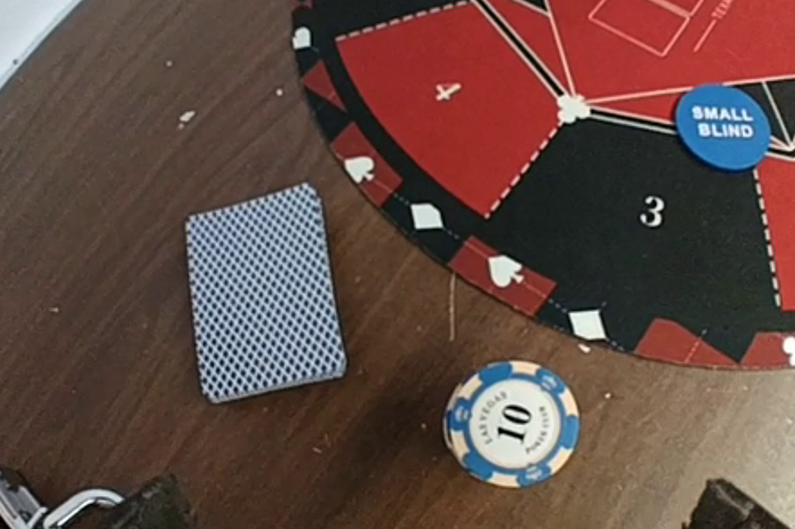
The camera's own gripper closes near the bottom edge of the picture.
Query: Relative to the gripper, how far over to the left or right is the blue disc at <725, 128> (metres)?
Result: Right by 0.136 metres.
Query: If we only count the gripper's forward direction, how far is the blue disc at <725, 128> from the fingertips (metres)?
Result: About 0.195 metres.
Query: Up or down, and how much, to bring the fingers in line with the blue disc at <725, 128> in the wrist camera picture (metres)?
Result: Up by 0.014 metres.
